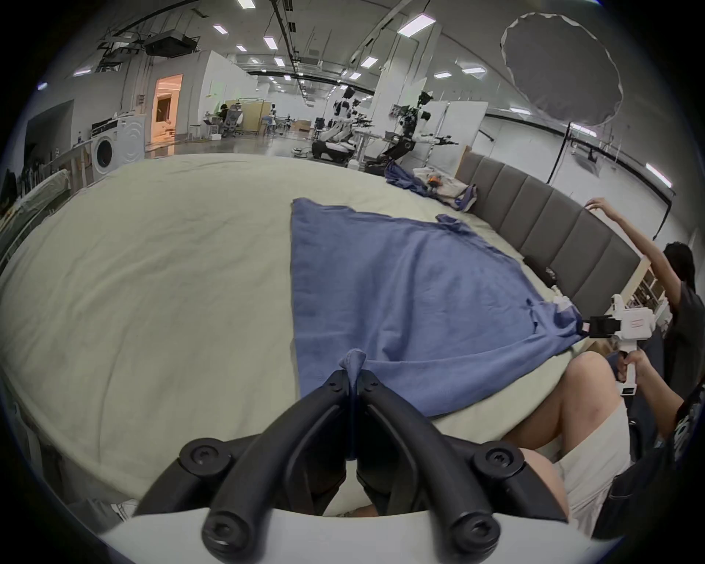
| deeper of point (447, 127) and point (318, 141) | point (318, 141) |
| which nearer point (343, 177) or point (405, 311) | point (405, 311) |
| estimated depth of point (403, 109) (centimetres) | 202.5 |
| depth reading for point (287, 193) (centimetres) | 46.7 |
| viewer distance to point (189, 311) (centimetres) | 16.6 |
